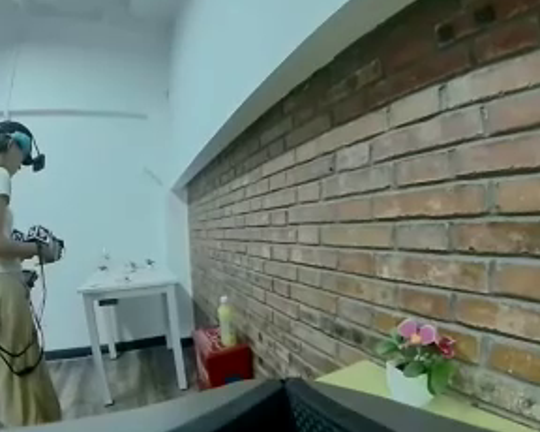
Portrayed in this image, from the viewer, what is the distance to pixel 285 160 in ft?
2.968

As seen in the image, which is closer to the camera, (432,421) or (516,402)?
(432,421)

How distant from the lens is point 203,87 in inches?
51.35

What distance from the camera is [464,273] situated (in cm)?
38.3

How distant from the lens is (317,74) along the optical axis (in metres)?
0.742

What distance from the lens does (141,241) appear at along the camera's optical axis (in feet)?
7.856

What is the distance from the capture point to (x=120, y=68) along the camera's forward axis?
240.8cm

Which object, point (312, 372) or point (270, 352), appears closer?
point (312, 372)

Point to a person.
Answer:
(6,265)

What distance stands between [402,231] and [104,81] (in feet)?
9.386

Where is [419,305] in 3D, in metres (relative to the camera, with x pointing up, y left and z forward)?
(-0.159, -0.271, 0.457)

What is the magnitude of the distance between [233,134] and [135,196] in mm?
1637

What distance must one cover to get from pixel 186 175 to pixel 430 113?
1667mm

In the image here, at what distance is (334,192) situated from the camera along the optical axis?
685 mm

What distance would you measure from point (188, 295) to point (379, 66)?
240.4 centimetres

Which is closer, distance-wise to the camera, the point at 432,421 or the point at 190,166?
the point at 432,421

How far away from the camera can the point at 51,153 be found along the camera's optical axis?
212.7 cm

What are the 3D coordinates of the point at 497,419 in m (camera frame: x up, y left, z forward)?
(-0.299, -0.341, 0.283)
